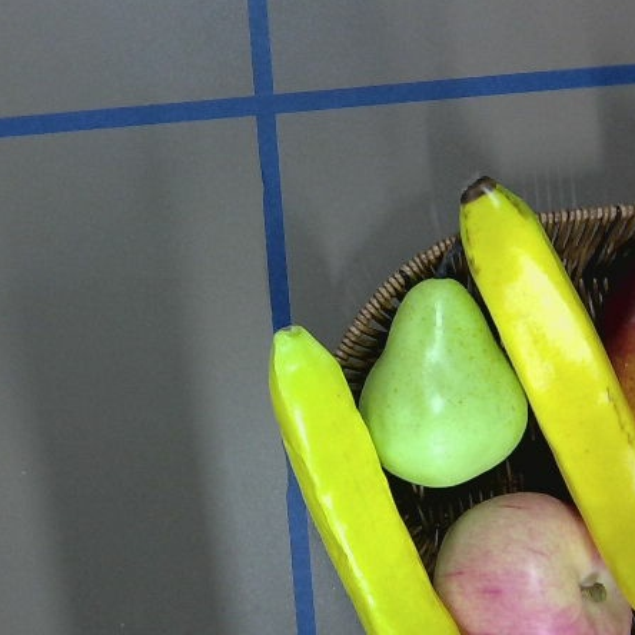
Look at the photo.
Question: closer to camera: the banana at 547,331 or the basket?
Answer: The banana is nearer.

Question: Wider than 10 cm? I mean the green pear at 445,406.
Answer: no

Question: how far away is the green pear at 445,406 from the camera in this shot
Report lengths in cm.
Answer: Maybe 27.8 cm.

